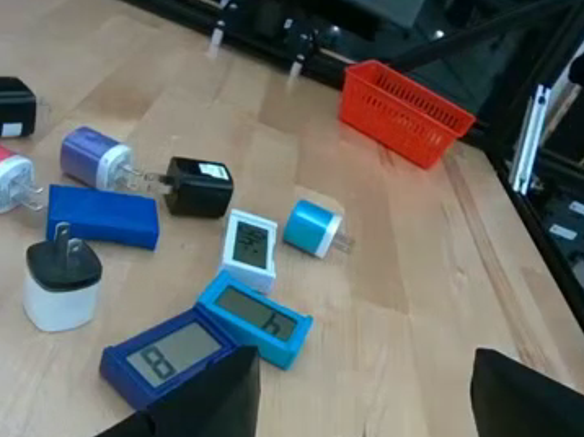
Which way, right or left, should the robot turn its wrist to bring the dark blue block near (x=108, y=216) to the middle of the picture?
left
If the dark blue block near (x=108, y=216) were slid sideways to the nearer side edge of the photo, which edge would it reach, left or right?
left
